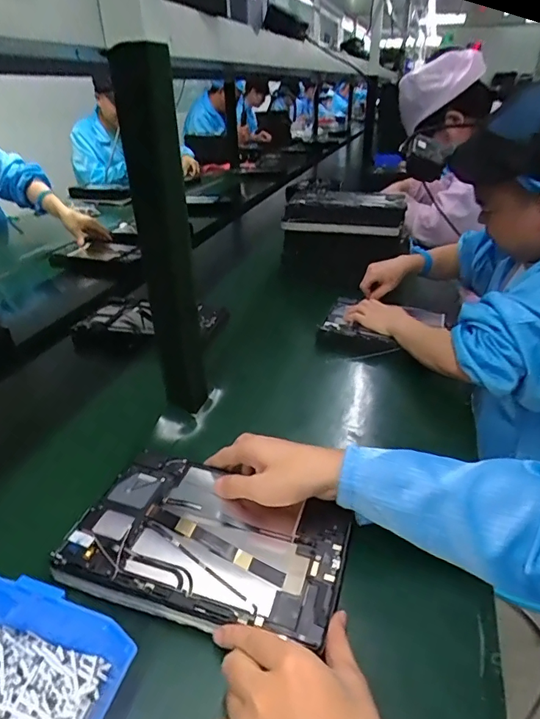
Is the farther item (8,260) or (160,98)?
(8,260)

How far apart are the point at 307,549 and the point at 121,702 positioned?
0.178 metres

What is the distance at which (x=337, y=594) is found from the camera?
37.3 centimetres

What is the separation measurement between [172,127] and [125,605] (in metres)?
0.443

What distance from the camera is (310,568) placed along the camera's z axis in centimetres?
39.4

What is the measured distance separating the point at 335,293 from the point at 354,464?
64.3cm

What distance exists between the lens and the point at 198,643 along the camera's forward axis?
13.57 inches

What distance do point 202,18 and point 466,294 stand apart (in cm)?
62.5

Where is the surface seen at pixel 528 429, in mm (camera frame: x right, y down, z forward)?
(358, 97, 634)

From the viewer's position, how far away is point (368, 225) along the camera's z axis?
2.972 feet

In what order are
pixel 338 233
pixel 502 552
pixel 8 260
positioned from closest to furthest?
pixel 502 552 < pixel 338 233 < pixel 8 260

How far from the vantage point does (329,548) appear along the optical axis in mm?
406

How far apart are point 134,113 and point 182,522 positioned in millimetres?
381

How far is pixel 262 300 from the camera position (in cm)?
113.1

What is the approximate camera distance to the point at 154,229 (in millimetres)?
475

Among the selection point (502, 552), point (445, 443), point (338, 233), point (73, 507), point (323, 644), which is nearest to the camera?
point (323, 644)

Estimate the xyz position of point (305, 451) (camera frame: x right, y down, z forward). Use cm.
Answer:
(3.3, 8.7, 43.3)

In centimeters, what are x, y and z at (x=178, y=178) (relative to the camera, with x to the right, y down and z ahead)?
(-9.6, -19.0, 48.7)

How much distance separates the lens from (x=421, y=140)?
2.135 feet

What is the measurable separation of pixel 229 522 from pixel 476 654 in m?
0.229

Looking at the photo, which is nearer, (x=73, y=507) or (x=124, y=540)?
(x=124, y=540)

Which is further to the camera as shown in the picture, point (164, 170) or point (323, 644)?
point (164, 170)

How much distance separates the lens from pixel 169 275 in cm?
50.8
